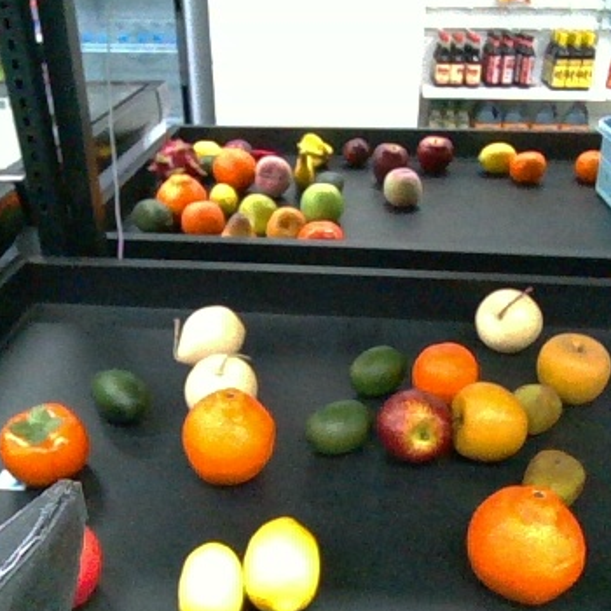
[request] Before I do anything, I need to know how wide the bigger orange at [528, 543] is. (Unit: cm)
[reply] Around 10.3 cm.
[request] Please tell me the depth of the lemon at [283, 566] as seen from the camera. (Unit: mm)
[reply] Around 592 mm.
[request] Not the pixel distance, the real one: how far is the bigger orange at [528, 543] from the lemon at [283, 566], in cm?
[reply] Around 20.9 cm.
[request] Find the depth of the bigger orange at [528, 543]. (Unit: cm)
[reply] Around 59.2 cm.
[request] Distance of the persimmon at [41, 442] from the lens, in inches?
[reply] Around 28.3 in.
